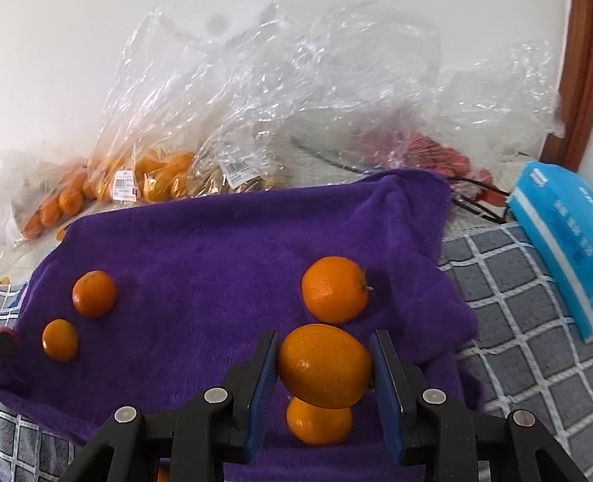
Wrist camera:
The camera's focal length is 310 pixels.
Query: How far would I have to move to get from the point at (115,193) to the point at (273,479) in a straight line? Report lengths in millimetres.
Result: 354 mm
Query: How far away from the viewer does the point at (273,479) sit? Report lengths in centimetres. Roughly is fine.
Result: 12 cm
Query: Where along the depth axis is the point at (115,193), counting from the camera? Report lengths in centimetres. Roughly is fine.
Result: 33 cm
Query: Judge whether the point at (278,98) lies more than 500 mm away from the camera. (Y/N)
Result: N
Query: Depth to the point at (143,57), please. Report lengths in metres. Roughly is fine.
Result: 0.25 m
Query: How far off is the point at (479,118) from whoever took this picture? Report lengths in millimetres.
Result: 286 mm
